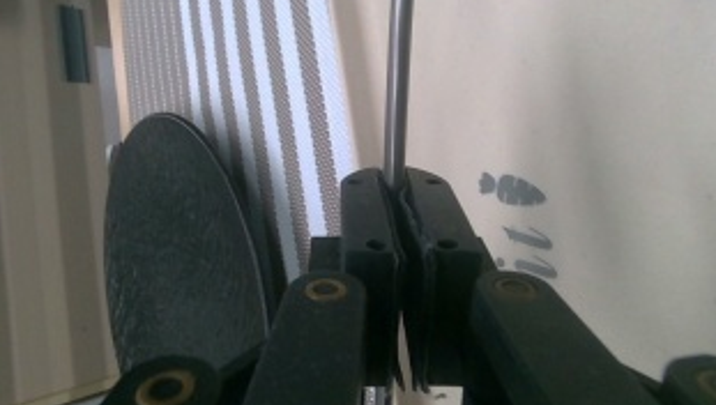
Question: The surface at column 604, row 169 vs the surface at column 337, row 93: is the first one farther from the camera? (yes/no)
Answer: No

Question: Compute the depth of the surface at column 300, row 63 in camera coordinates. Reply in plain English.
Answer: Roughly 20.6cm.

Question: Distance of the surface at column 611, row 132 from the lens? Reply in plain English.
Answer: Looks like 12.0cm.

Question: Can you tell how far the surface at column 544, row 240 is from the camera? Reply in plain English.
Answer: It's about 13.5cm away.

